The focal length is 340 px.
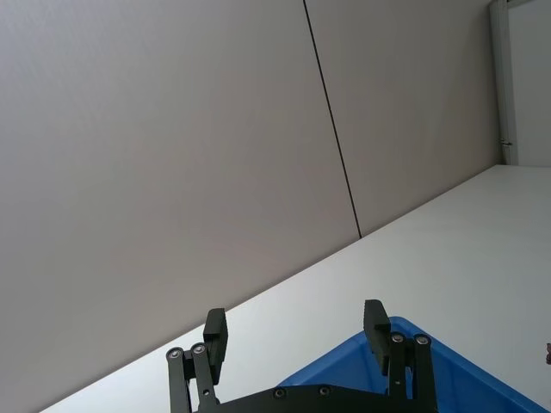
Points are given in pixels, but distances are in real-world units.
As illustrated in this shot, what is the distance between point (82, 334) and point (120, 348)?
56mm

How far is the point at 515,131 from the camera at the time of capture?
2.488 ft

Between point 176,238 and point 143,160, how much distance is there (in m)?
0.120

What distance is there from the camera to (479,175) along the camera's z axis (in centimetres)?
79.0

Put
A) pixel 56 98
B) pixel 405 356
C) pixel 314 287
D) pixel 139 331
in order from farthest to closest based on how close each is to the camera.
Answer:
pixel 314 287 > pixel 139 331 > pixel 56 98 > pixel 405 356

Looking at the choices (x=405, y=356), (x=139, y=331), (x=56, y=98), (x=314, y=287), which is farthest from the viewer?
(x=314, y=287)

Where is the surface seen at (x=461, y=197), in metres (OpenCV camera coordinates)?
(0.386, -0.008, 0.704)

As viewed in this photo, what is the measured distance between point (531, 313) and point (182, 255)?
448mm

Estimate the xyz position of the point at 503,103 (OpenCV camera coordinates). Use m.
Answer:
(0.512, -0.221, 0.761)

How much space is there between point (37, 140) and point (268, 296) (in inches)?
15.28

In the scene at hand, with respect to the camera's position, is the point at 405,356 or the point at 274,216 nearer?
the point at 405,356

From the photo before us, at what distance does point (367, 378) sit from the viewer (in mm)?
316

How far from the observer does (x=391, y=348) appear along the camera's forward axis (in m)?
0.149

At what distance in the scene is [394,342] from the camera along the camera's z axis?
151mm

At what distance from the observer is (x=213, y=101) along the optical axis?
0.489 metres

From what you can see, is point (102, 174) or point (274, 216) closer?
point (102, 174)

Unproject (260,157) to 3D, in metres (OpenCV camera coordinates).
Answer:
(-0.026, -0.070, 0.535)

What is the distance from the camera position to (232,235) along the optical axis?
0.533 meters

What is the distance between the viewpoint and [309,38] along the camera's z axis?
0.543m

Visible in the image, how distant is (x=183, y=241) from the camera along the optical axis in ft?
1.635

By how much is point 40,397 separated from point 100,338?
0.097 m

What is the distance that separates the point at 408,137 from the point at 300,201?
0.895 ft

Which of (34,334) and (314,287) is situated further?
(314,287)
